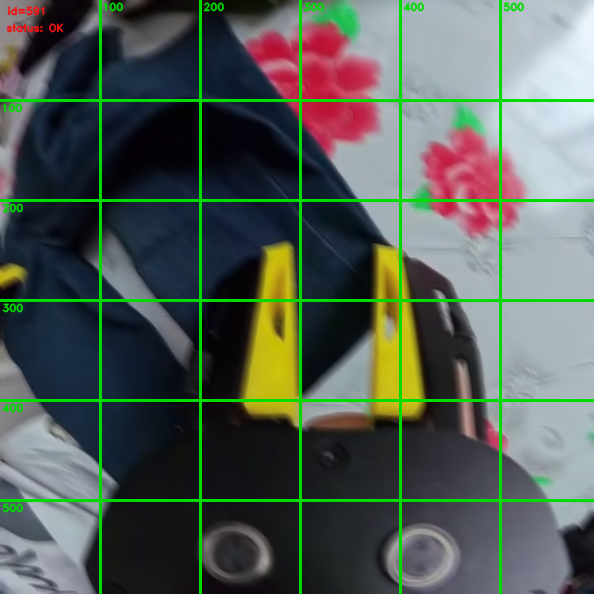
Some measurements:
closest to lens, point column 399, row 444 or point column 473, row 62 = Point column 399, row 444
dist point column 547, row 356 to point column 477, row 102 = 20.6 cm
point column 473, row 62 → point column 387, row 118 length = 9.7 cm
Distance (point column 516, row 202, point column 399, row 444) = 18.7 cm
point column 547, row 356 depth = 14.8 cm
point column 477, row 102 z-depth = 13.1 cm
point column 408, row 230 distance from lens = 16.4 cm
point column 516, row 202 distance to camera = 13.9 cm
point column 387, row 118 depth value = 15.4 cm
